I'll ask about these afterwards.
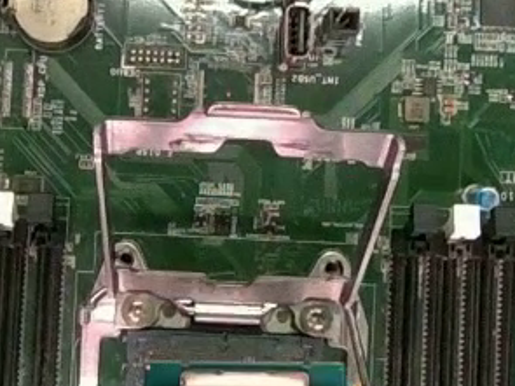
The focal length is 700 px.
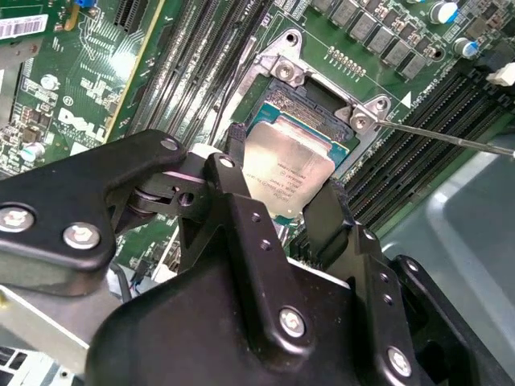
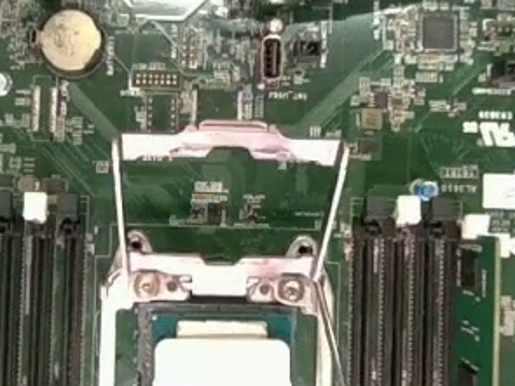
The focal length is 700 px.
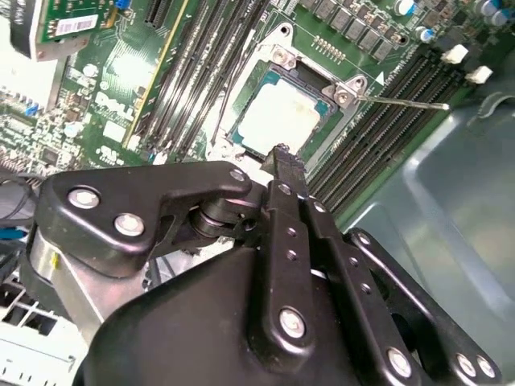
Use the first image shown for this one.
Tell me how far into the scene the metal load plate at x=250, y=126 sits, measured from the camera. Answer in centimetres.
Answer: 13.3 cm
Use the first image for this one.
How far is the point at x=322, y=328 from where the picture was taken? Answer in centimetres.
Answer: 18.4 cm
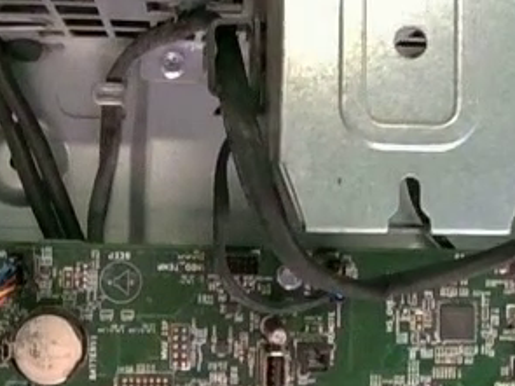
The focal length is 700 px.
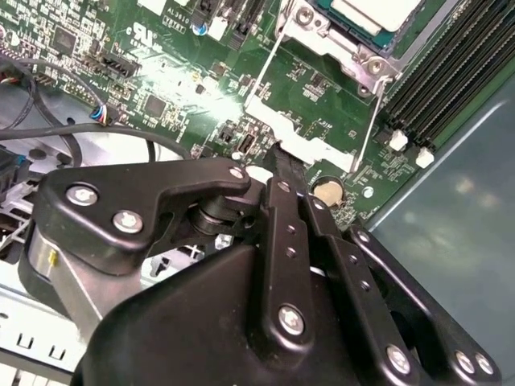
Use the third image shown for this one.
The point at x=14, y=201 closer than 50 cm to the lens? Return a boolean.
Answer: true
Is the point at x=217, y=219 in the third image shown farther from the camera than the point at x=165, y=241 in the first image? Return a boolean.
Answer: true
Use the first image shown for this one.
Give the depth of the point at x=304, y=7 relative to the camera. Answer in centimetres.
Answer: 17.6 cm
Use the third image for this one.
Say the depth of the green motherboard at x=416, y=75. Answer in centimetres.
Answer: 23.6 cm
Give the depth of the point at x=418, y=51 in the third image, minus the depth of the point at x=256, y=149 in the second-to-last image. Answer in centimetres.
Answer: 10.1 cm
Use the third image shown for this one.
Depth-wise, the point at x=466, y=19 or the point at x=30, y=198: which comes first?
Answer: the point at x=30, y=198
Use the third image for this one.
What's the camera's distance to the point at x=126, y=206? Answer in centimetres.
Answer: 22.3 cm
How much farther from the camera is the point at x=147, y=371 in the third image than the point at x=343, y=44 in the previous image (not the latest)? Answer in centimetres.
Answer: 9.2 cm
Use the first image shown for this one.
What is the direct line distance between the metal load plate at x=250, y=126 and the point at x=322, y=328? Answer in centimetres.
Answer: 7.2 cm
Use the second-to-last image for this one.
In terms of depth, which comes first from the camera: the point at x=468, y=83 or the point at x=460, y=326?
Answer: the point at x=468, y=83
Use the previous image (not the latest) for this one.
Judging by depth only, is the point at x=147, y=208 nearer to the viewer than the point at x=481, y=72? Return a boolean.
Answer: false
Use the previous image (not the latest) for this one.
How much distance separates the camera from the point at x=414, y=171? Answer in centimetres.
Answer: 13.1 cm
